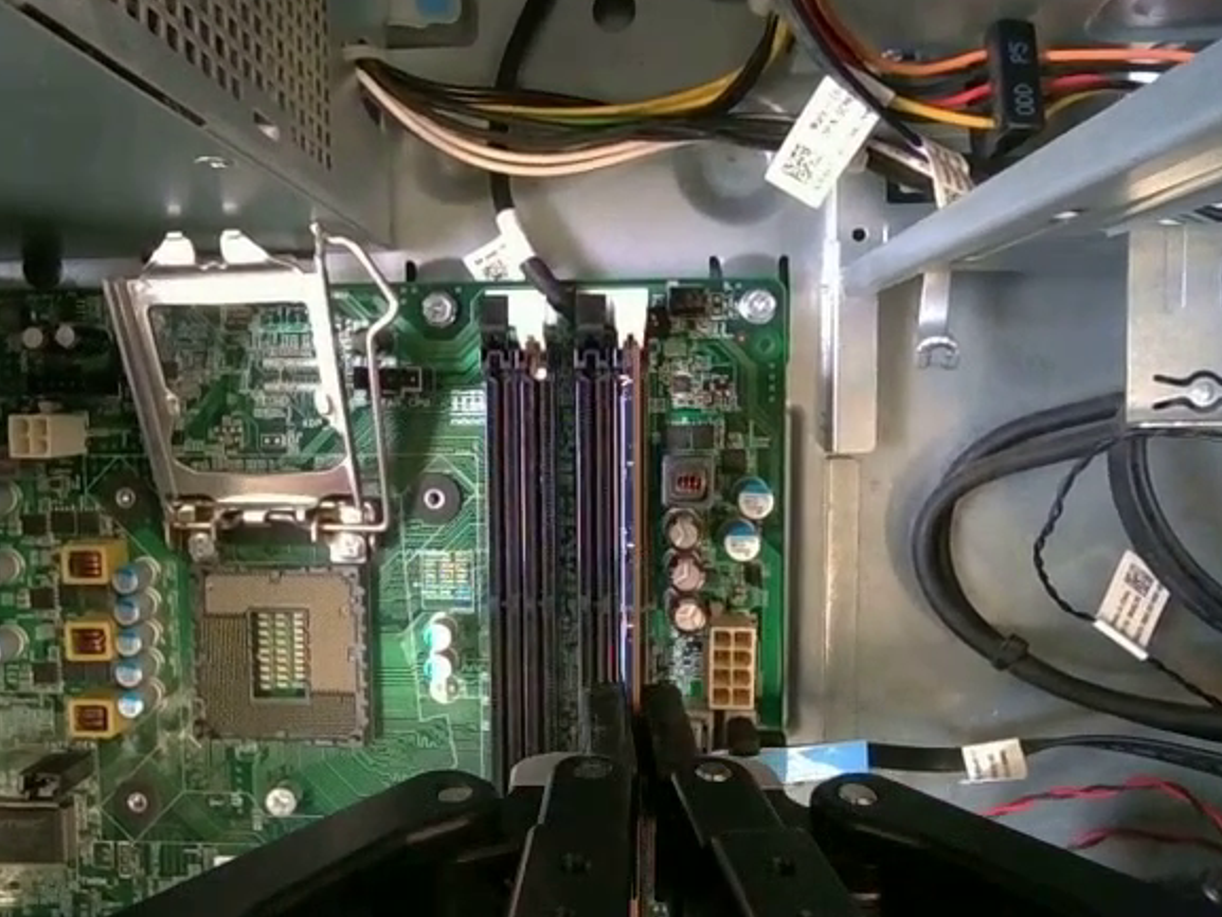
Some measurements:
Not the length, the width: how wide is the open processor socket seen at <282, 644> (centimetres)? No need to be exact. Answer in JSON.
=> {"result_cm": 4}
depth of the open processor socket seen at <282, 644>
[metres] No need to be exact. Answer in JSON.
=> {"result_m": 0.20}
